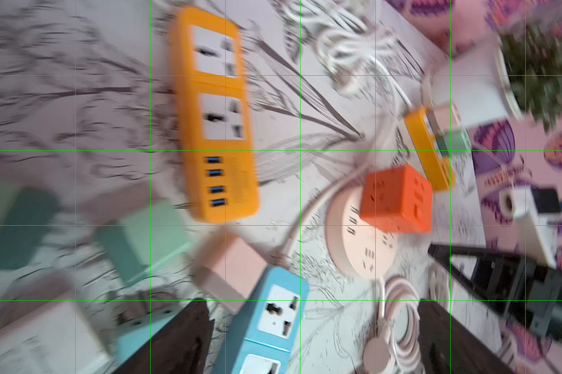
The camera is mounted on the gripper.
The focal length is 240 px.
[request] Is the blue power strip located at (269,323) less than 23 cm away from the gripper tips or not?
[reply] Yes.
